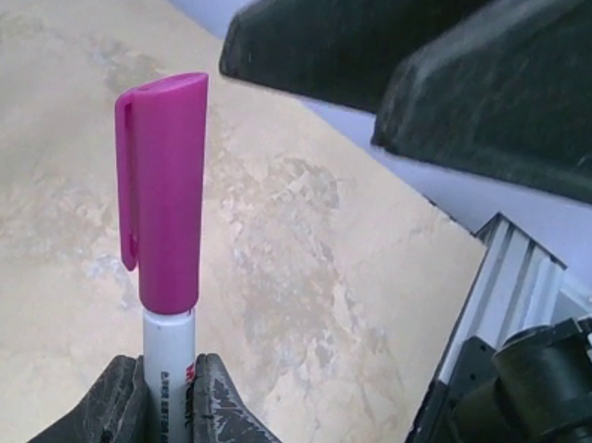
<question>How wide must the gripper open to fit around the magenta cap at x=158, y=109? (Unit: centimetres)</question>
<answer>It measures about 1.4 cm.</answer>
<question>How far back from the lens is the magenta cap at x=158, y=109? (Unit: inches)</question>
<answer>Depth: 3.9 in.</answer>
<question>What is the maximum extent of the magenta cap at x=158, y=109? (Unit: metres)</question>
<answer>close to 0.040 m</answer>
